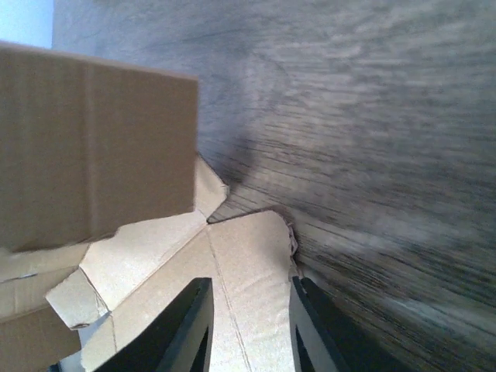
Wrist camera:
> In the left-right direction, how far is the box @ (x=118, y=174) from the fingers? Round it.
0.04m to the left
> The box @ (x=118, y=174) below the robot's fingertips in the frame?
no
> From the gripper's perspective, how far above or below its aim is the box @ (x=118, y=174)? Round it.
0.04m up
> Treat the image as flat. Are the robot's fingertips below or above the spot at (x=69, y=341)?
above
